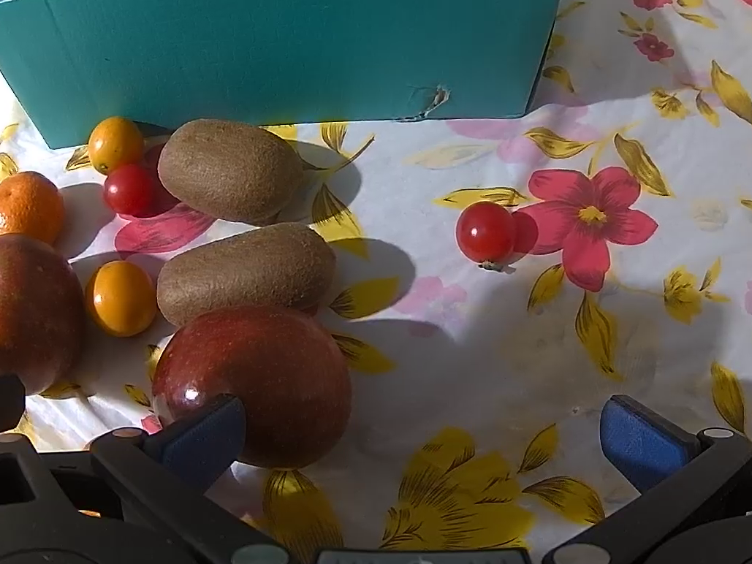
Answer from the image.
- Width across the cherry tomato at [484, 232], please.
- About 2.6 centimetres across.
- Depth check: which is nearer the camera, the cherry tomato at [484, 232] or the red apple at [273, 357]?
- The red apple is the nearer one.
